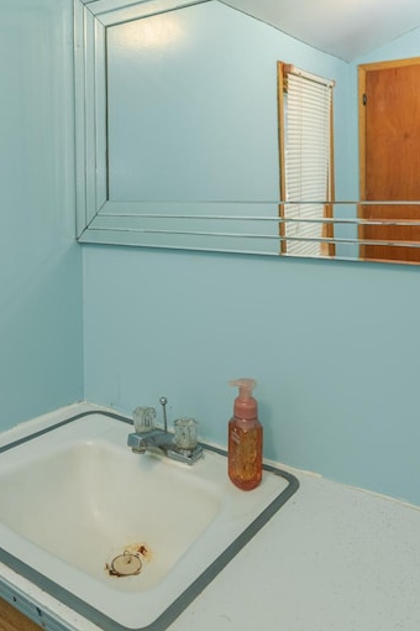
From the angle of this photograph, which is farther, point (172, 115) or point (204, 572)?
point (172, 115)

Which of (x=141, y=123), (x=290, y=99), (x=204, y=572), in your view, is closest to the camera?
(x=204, y=572)

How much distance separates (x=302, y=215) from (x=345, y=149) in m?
0.14

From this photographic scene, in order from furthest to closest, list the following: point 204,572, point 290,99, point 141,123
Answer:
point 141,123
point 290,99
point 204,572

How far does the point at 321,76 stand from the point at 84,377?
894 mm

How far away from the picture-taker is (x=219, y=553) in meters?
0.86

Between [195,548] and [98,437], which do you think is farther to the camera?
[98,437]

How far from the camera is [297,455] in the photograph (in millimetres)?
1107

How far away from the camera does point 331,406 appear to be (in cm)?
105

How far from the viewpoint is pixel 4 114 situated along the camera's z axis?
1113 mm

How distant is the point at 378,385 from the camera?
0.99 metres

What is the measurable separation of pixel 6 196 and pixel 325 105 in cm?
67

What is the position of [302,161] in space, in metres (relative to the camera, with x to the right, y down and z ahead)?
(0.16, -0.28, 1.00)

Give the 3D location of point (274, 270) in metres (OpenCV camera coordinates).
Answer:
(0.12, -0.09, 1.07)

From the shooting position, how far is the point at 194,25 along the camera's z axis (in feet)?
3.51

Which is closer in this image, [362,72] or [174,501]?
[362,72]

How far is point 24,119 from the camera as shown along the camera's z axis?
116cm

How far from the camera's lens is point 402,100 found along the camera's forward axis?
0.89 m

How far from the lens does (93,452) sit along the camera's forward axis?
47.8 inches

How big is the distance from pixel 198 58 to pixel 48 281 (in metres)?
0.60

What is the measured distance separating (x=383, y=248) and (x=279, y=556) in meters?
0.50

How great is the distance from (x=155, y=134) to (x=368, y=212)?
0.50 m

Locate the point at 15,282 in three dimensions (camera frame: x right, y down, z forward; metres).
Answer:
(-0.43, -0.07, 1.20)
